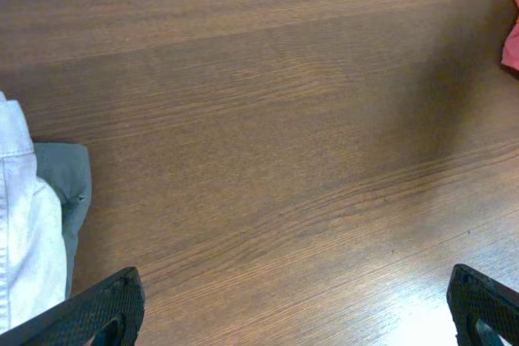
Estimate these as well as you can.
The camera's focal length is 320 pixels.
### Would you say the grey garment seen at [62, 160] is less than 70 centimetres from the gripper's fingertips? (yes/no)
yes

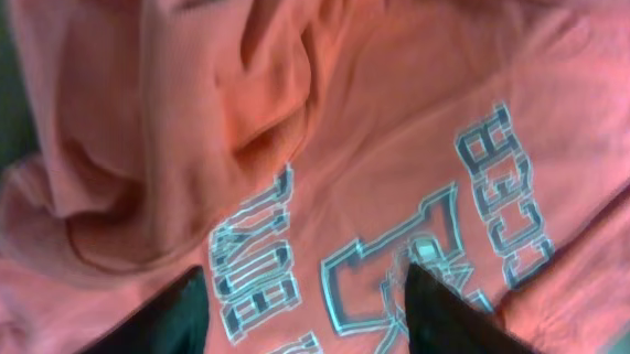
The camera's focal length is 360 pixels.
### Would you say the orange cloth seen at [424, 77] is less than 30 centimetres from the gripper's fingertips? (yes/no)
yes

